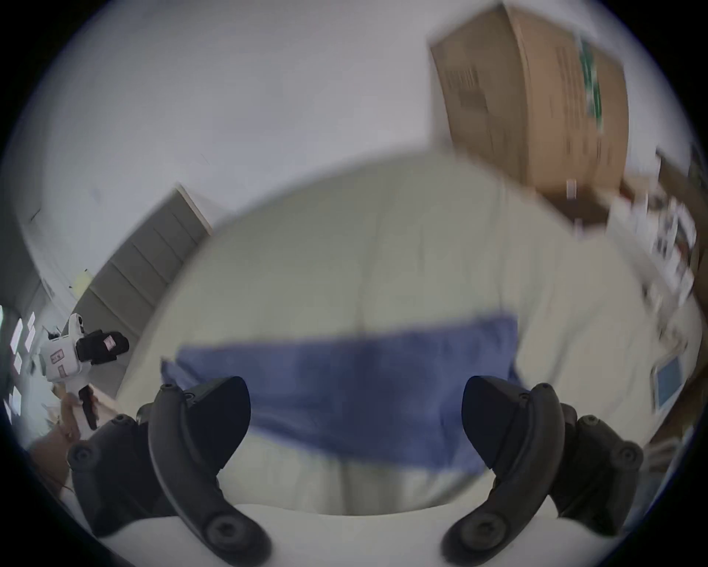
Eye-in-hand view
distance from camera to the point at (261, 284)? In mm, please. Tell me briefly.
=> About 491 millimeters.
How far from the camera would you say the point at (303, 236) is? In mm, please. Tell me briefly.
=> 585 millimeters.
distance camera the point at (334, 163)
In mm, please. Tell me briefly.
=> About 929 millimeters.
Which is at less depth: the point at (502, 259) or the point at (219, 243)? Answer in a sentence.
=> The point at (502, 259) is nearer.
